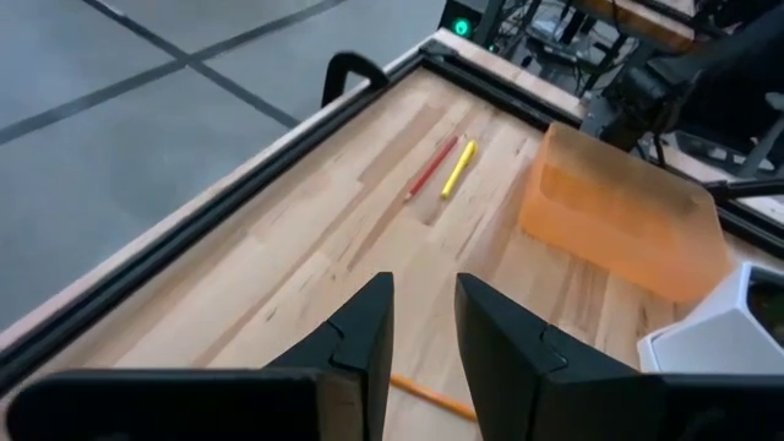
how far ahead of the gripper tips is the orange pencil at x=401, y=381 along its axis 7.5 inches
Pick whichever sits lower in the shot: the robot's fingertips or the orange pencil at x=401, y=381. the orange pencil at x=401, y=381
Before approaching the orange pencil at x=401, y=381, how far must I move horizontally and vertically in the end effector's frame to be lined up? 0.2 inches left, then 7.9 inches down
